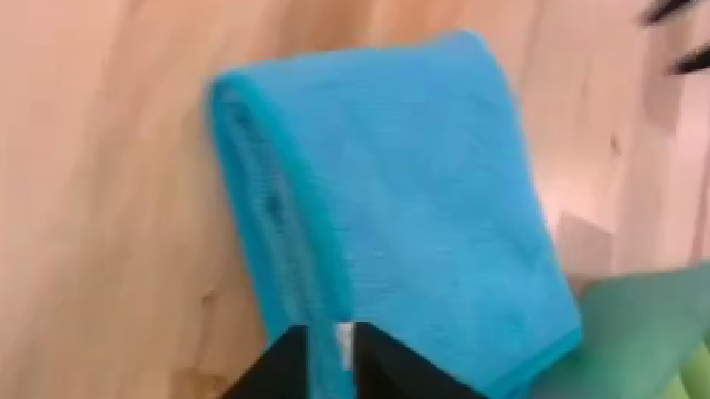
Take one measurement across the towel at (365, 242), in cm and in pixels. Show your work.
Physical size ≈ 11.0 cm
Edge pixels: (251, 277), (533, 192)
Apparent size = √((533 − 251)² + (277 − 192)²) = 295 px
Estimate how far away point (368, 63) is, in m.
0.160
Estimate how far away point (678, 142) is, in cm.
30.2
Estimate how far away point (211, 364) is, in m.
0.170
